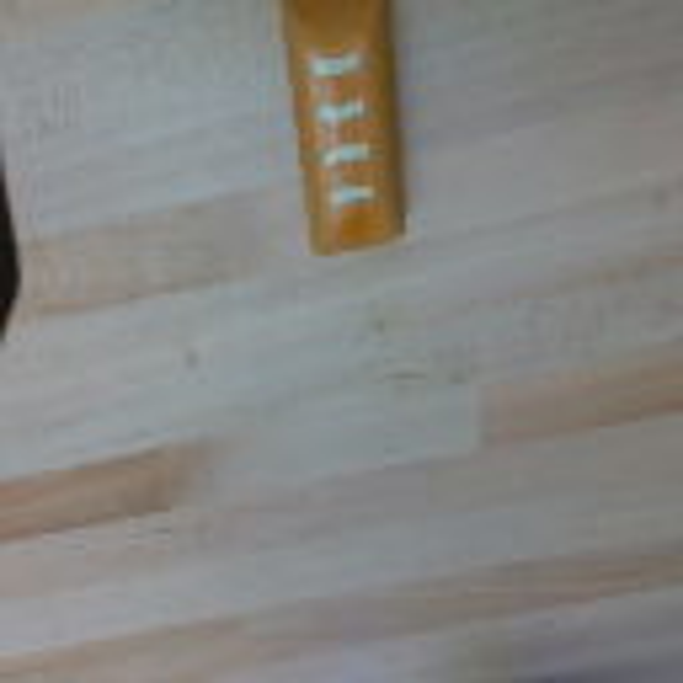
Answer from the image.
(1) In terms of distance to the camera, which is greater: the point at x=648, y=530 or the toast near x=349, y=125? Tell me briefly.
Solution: The point at x=648, y=530 is further away.
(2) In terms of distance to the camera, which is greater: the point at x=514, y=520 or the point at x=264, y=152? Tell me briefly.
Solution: The point at x=514, y=520 is further away.
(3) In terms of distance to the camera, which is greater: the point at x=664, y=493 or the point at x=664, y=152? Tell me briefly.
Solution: The point at x=664, y=493 is further away.
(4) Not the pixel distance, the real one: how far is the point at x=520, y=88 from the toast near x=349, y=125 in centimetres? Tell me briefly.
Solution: Looks like 8.7 centimeters.
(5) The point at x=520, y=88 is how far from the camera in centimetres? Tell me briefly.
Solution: The camera is 32.2 centimeters from the point at x=520, y=88.
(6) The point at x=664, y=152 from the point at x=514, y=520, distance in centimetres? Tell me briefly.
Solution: 18.8 centimeters or so.
